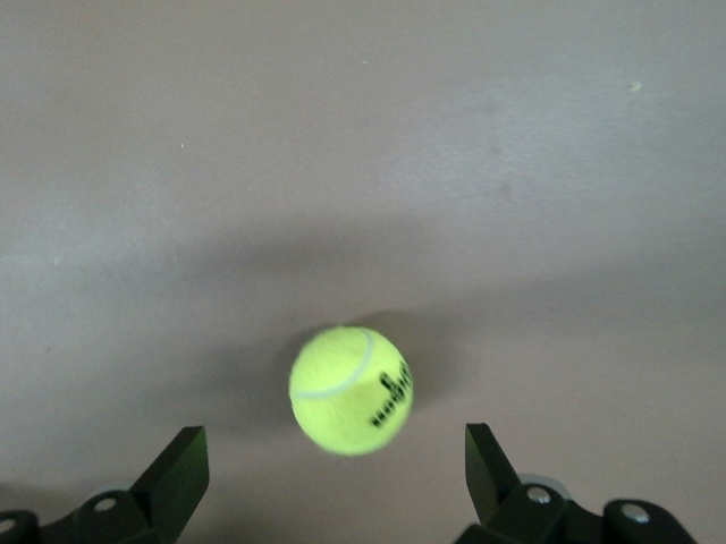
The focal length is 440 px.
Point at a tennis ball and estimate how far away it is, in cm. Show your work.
Location: (352, 385)
Endpoints: (351, 326), (351, 455)
Apparent size = 455 - 326 = 129 px
Actual size ≈ 6.6 cm
Distance from the camera = focal length · actual size / apparent size = 440 · 6.6 / 129 = 22.5 cm
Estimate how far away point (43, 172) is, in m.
0.268
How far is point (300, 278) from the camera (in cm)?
27.0
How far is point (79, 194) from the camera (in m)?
0.269
